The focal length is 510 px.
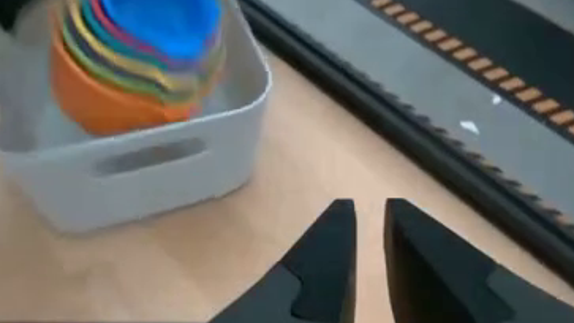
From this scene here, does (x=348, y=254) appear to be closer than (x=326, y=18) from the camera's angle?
Yes

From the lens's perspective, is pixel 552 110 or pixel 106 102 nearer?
pixel 106 102

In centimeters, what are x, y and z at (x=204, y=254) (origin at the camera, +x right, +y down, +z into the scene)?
(-4.5, 5.1, 29.1)

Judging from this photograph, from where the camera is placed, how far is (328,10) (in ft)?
5.812

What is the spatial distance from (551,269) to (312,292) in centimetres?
28.1

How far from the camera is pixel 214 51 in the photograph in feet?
0.866

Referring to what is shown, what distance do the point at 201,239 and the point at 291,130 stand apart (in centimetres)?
9.9

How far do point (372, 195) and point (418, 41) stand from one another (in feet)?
4.894

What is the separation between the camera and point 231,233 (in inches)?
11.81

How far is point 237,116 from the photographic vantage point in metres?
0.261

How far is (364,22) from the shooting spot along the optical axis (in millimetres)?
1740

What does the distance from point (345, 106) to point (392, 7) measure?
1.574 m

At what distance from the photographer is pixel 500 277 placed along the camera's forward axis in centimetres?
6.9

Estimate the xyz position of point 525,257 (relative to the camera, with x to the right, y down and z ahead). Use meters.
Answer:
(0.143, 0.057, 0.302)

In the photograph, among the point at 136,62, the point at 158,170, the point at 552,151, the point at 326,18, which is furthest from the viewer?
the point at 326,18

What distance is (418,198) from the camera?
0.323 meters

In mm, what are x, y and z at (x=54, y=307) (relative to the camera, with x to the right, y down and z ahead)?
(-116, 73, 268)

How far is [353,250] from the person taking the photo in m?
0.080

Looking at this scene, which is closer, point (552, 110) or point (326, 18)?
point (552, 110)

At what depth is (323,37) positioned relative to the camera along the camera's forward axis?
1.679m

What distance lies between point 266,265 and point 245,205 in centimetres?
4.1

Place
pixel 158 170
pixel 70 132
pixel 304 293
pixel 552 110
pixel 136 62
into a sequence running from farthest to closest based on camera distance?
pixel 552 110 → pixel 70 132 → pixel 158 170 → pixel 136 62 → pixel 304 293

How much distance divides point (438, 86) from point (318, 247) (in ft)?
5.184
